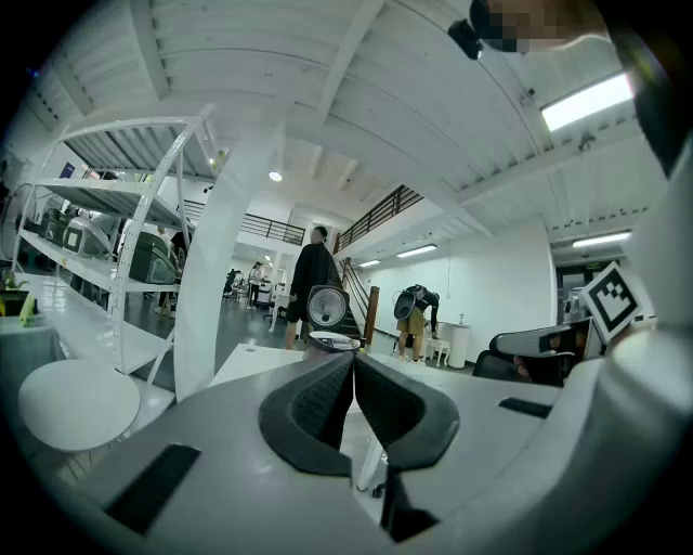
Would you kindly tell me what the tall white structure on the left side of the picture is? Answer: A metal shelving unit
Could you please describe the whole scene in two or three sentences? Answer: A wide, fisheye view shows a bright white indoor workspace with a ribbed ceiling, strip lights and an upper level edged with dark railings. A dark two-fingered gripper is in the foreground, with white metal shelves on the left and a black-and-white square marker on the right. Several people are in the room, including one standing in dark clothes and another bending forward.
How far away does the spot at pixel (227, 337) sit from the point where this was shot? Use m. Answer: 2.13
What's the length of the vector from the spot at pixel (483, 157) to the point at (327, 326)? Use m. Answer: 2.35
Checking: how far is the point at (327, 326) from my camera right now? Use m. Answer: 0.99
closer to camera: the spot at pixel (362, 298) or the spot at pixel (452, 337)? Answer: spot at pixel (452, 337)
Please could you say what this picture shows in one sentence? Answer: It shows a fisheye view past a dark gripper into a white, high-ceilinged workspace with shelves, a staircase and a few people.
